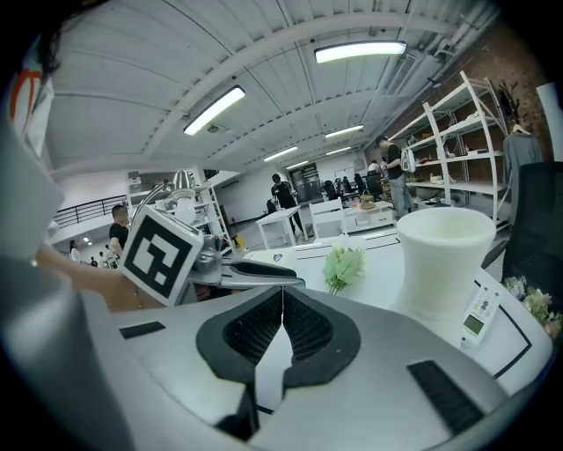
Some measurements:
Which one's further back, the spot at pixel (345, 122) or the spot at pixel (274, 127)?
The spot at pixel (345, 122).
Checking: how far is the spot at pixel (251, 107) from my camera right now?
2.05 meters.
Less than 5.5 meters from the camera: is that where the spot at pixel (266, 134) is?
Yes.
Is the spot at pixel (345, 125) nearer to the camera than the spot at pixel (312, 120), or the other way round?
The spot at pixel (312, 120).
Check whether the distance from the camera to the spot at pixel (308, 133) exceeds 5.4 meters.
No.
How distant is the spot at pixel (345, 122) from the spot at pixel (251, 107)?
3.19 meters.
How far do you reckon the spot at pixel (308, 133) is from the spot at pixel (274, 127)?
1.48 meters.
